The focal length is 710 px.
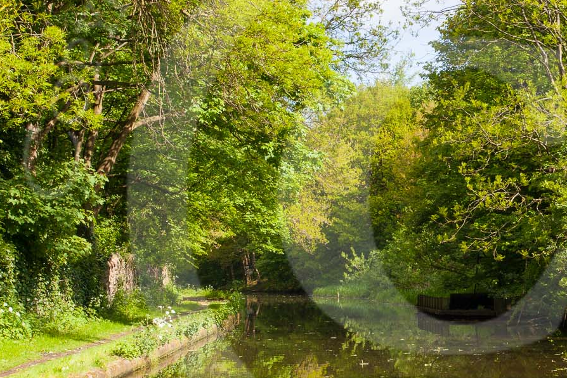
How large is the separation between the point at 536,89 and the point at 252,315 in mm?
14653

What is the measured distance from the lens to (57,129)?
60.2 ft

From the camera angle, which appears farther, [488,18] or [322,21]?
[322,21]

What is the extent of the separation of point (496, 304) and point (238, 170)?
8.80 m

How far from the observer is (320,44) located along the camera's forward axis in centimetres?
1717

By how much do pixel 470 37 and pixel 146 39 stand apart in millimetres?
8248

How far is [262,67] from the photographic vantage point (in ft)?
47.0

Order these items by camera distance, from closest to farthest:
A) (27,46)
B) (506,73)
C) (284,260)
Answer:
(27,46) → (506,73) → (284,260)

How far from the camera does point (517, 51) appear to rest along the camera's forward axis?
1703 centimetres

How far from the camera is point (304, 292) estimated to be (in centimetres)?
4454

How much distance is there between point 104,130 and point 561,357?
39.8ft

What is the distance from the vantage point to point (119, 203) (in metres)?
20.0

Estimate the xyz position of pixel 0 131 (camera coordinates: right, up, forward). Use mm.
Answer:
(-5331, 1111, 15329)

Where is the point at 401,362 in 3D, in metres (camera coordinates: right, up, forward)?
(2.35, -3.46, 14.06)

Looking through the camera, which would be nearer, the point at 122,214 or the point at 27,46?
the point at 27,46

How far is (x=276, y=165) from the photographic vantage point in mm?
19501

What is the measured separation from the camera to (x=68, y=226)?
1482 centimetres

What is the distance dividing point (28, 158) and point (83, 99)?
157cm

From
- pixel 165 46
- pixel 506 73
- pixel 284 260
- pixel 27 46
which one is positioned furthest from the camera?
pixel 284 260

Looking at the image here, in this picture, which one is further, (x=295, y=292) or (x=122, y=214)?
(x=295, y=292)

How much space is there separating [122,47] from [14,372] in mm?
6800

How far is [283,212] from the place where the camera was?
2299 cm

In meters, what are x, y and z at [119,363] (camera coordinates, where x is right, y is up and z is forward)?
(-2.65, -2.94, 12.80)
